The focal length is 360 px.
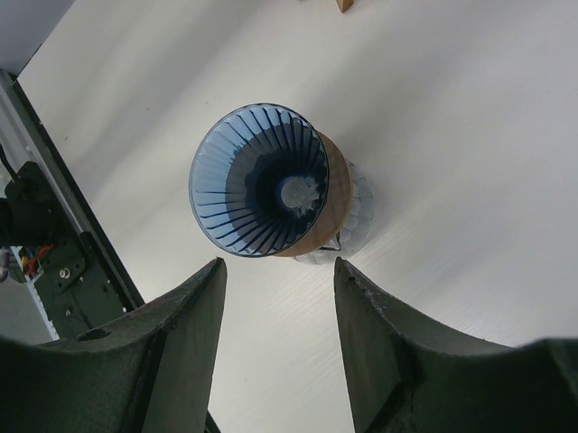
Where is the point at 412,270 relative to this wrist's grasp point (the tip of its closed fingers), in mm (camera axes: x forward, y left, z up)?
(181, -119, -27)

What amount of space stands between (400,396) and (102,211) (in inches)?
19.40

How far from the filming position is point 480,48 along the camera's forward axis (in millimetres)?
321

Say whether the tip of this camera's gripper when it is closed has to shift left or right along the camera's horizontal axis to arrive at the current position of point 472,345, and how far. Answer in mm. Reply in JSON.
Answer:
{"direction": "right", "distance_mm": 38}

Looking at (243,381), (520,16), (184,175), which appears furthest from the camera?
(184,175)

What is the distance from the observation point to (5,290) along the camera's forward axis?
0.53 meters

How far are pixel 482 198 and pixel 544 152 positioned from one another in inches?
2.40

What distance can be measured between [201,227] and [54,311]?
38.9 centimetres

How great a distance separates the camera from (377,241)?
0.34 m

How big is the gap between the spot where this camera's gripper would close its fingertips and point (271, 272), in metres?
0.23

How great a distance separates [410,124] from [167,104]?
11.65 inches

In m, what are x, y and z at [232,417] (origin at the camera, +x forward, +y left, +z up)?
(0.387, 0.062, -0.218)

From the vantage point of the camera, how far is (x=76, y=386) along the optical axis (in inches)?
1.82

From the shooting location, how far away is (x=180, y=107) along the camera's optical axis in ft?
1.44

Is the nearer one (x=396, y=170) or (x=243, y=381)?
(x=396, y=170)

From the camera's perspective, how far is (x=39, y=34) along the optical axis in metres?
0.59

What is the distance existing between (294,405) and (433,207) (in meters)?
0.24

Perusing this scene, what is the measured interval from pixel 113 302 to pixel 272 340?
22.2 centimetres

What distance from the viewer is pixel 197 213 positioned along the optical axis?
0.23m

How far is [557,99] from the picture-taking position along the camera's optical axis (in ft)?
0.97

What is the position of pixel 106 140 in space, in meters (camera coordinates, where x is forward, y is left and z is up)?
(0.481, 0.250, 0.108)

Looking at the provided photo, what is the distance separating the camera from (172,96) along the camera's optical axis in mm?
444

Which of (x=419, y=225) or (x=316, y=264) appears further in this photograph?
(x=316, y=264)

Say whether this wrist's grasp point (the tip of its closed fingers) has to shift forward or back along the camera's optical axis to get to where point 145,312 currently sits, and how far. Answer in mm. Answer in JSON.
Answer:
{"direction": "back", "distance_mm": 60}

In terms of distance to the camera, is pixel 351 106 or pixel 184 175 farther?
pixel 184 175

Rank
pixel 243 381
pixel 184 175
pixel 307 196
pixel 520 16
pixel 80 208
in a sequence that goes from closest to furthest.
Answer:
pixel 307 196, pixel 520 16, pixel 243 381, pixel 184 175, pixel 80 208

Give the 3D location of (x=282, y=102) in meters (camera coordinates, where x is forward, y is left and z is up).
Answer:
(0.389, 0.007, 0.129)
